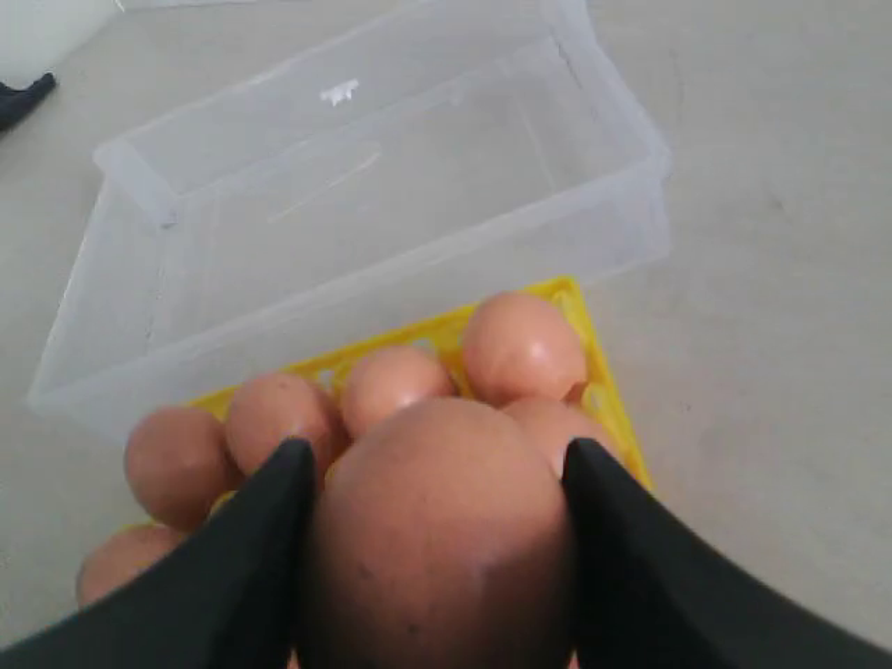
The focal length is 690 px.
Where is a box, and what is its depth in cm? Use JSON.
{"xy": [420, 266], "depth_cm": 28.7}
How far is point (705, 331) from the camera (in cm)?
27.9
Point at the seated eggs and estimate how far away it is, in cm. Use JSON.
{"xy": [519, 347], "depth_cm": 22.2}
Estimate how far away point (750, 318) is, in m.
0.275
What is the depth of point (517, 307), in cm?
23.3
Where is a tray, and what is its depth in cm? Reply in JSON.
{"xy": [598, 365], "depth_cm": 24.8}
